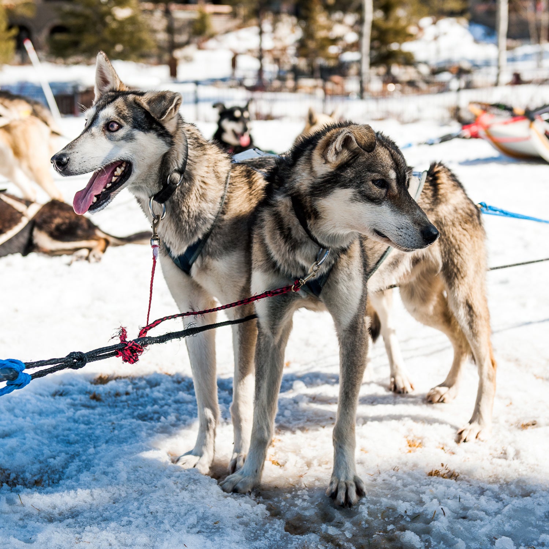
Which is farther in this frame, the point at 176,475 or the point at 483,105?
the point at 483,105

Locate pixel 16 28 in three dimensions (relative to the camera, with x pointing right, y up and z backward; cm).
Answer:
(-1564, 1493, -3400)

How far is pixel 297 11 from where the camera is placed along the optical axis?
4150 centimetres

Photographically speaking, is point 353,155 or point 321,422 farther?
point 321,422

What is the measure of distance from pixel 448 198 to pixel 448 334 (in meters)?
1.02

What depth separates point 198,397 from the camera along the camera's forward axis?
3.14 meters

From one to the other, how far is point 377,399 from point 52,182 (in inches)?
248

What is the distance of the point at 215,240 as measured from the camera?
290cm

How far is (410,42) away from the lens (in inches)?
1430

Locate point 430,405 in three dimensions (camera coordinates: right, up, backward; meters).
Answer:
(1.04, -0.87, -3.72)

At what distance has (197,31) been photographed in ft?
124

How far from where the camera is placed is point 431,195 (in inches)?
128

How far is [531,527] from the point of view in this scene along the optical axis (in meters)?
2.46

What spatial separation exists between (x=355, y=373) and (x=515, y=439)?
3.91 ft

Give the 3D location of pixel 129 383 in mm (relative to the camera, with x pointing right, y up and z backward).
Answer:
(-1064, -798, -4121)

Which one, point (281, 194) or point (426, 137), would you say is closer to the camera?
point (281, 194)

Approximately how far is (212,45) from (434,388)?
137 feet

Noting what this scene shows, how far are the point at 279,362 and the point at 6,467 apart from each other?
5.16 feet

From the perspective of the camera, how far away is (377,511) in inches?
102

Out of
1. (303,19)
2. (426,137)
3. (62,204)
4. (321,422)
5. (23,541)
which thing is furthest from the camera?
(303,19)

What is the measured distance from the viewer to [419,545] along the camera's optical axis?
2346 mm

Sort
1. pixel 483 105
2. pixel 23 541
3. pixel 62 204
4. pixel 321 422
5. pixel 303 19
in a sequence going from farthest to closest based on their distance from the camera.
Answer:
pixel 303 19 → pixel 483 105 → pixel 62 204 → pixel 321 422 → pixel 23 541

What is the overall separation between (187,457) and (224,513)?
1.82 feet
